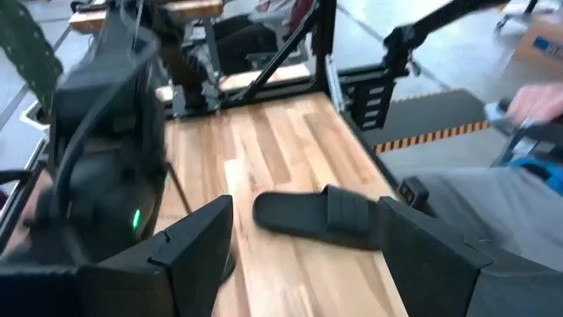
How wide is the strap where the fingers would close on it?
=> 6.9 cm
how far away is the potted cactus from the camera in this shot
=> 49.0 cm
